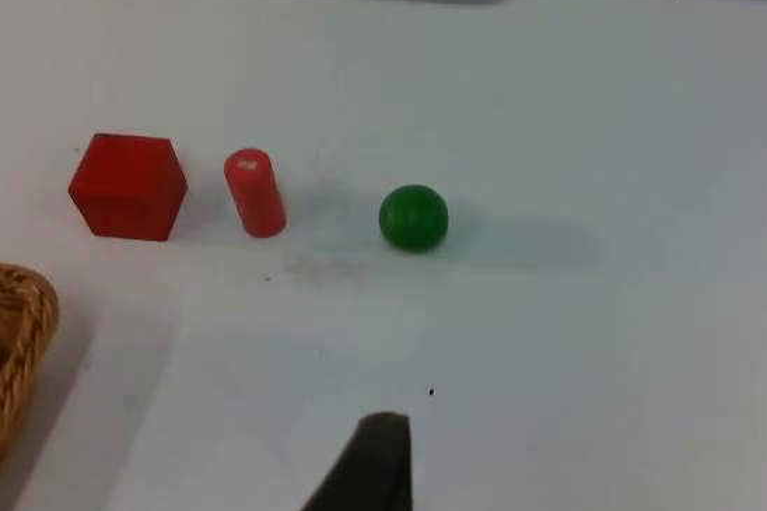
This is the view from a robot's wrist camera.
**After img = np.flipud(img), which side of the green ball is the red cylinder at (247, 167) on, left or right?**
Left.

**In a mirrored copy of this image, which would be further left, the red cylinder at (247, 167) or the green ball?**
The green ball.

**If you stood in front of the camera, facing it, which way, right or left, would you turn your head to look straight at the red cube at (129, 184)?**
Right.

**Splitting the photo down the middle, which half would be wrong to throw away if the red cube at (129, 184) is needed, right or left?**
Left.

